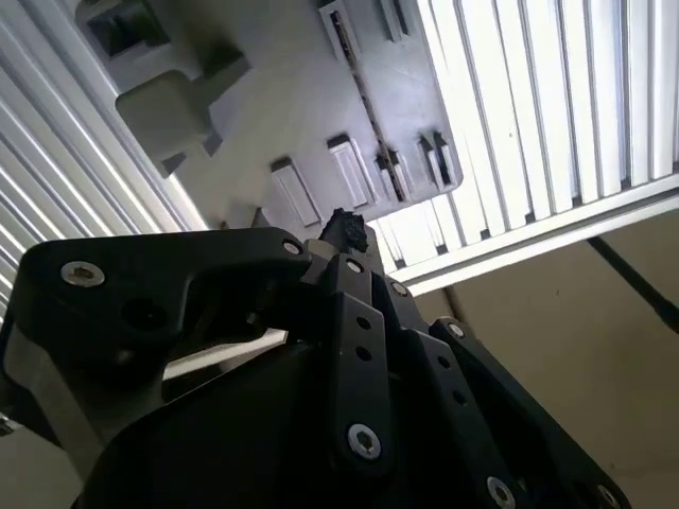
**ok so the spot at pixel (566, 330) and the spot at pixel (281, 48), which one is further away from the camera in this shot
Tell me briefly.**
The spot at pixel (566, 330), I'd say.

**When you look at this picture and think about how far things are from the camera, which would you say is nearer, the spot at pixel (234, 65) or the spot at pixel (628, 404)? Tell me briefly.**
Closer: the spot at pixel (234, 65)

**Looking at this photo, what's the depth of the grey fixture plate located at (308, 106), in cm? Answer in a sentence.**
Its depth is about 29.9 centimeters.

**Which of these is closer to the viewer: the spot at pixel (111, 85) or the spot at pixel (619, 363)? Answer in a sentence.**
Pretty sure it's the spot at pixel (111, 85).

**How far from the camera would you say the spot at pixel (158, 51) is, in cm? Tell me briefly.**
27.8 centimeters, roughly.

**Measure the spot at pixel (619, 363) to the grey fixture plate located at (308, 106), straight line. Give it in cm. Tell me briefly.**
Just about 165.9 centimeters.

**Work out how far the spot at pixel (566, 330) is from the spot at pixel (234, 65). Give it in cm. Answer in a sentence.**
It comes to 149.3 centimeters.

